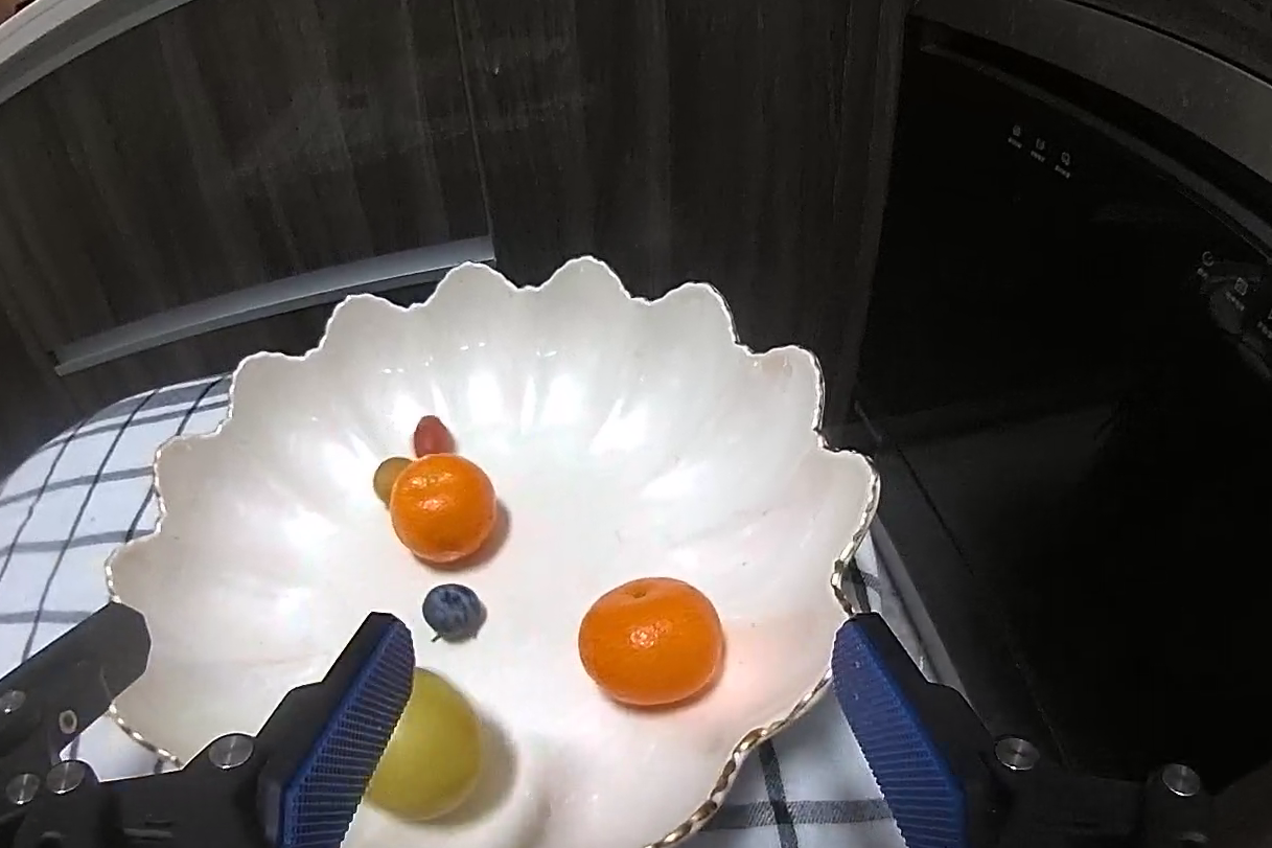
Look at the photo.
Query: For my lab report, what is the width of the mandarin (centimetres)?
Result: about 5 centimetres
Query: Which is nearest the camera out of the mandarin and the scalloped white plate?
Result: the mandarin
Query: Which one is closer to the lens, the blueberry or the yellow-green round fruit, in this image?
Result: the yellow-green round fruit
